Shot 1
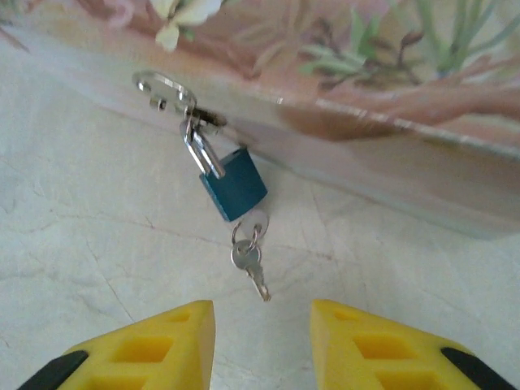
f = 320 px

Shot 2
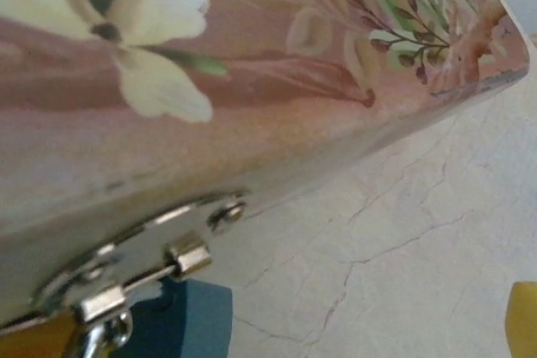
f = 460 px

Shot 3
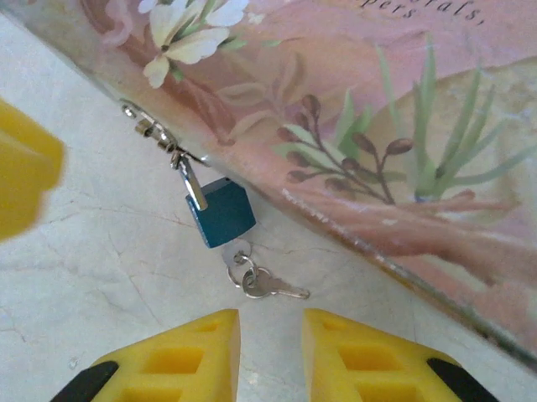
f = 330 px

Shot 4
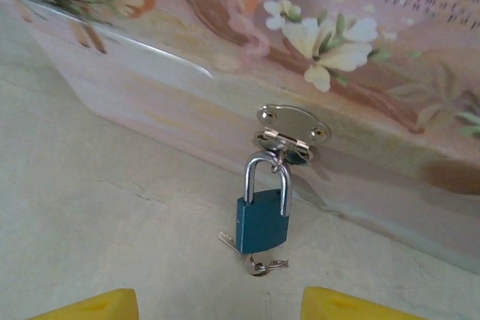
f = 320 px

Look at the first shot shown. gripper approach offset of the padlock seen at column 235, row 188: 0.06 m
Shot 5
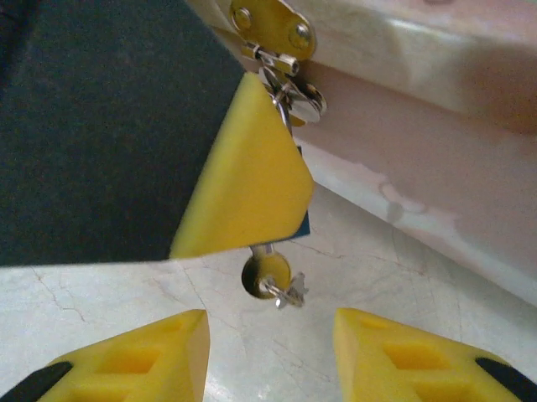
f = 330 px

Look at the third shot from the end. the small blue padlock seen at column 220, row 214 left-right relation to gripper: left
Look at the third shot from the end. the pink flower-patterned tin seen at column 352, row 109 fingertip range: 0.06 m
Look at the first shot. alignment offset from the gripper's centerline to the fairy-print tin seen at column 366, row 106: 0.02 m to the right, 0.06 m up
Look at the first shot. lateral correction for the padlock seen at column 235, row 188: left
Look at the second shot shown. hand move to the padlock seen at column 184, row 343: 0.03 m to the left, 0.00 m down, 0.01 m back
